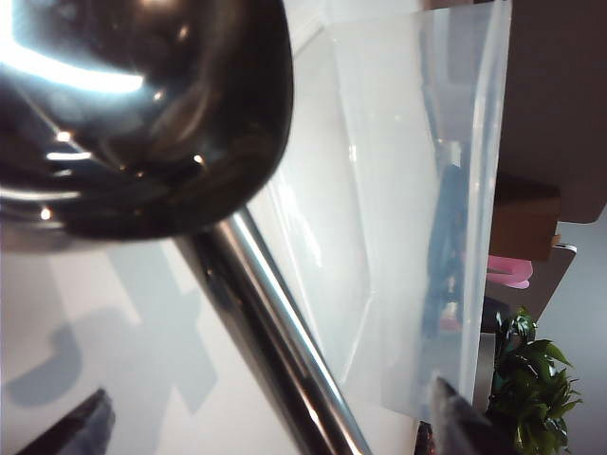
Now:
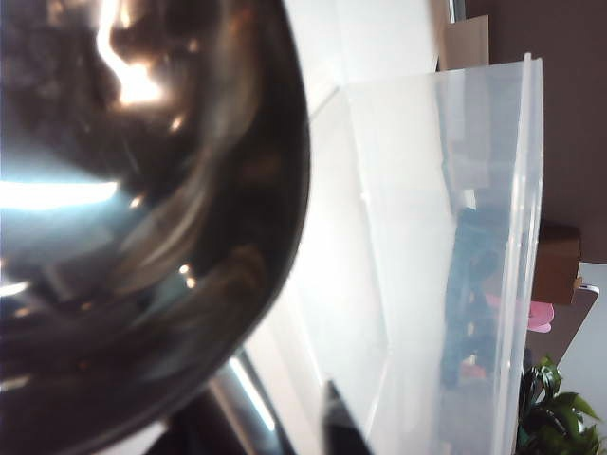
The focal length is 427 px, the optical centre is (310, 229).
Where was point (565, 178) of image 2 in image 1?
[545, 137]
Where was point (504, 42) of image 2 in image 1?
out of view
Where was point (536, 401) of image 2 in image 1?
[511, 349]
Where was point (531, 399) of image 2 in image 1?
[506, 347]
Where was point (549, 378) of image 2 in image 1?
[524, 327]
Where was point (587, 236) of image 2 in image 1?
[565, 195]
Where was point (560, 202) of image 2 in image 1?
[540, 161]
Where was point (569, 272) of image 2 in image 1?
[546, 230]
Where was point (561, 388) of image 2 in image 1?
[535, 337]
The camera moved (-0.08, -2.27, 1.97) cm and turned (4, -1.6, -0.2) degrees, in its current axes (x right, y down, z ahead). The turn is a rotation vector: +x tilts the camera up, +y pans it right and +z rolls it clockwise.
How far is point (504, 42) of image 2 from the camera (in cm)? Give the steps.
Match in image 1: out of view, so can't triangulate
Depth ≈ 58.3 cm
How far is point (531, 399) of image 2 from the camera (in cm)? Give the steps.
Match in image 1: (506, 347)
Lens distortion: small
Without the rotation = (506, 347) rotated by (-4, 1.6, 0.2) degrees = (525, 382)
Shift in y = 382 − 399 = -17 px
Pixels from centre = 382 − 229 = 153 px
Depth = (focal length × move down − pixels from centre × move ahead) ÷ shift = (427 × (-2.27) − 153 × 1.97) ÷ (-17) = (-969.29 − 301.41) ÷ (-17) = -1270.7 ÷ (-17) = 74.7 cm
